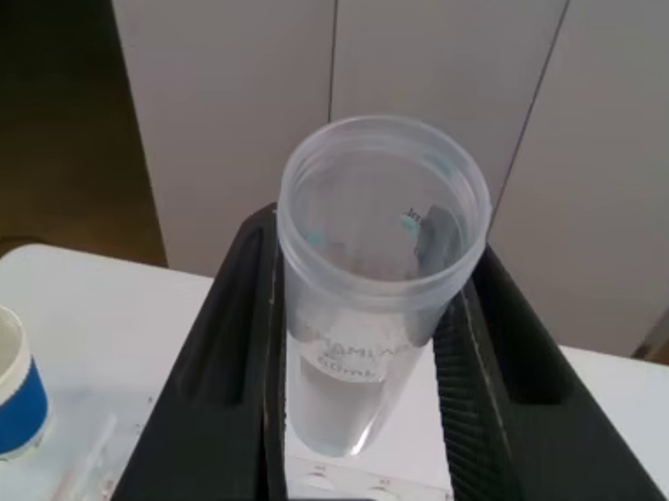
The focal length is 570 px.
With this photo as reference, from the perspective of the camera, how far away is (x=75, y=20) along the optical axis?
2469 millimetres

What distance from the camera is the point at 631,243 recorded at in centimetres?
105.2

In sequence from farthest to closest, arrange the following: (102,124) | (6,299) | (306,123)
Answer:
(102,124) > (306,123) > (6,299)

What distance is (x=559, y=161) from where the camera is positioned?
3.499 ft

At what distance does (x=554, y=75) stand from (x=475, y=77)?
0.133 m

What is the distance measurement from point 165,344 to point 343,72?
0.761m

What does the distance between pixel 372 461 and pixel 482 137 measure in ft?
2.831

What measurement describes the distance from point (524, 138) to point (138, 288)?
0.835m

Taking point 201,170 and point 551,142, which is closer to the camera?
point 551,142

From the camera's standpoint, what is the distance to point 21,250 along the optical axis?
1.669 feet

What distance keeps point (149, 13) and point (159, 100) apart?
0.165m

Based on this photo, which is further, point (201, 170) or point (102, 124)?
point (102, 124)

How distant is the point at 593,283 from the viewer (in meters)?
1.161

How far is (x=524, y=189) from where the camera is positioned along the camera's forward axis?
115.3 cm

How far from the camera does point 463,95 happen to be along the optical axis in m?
1.071

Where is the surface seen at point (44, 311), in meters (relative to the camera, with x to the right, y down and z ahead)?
(-0.245, 0.052, 0.461)

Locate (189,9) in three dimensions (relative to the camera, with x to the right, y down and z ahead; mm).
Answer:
(-245, -406, 934)

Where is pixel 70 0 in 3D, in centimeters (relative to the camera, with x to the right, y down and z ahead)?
(-126.2, -119.4, 260.4)

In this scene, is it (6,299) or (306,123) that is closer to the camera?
(6,299)

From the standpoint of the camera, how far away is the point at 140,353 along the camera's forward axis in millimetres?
439

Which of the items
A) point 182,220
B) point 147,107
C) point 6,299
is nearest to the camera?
point 6,299

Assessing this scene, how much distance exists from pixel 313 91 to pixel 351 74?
0.266 feet

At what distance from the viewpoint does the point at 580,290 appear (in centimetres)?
119.1
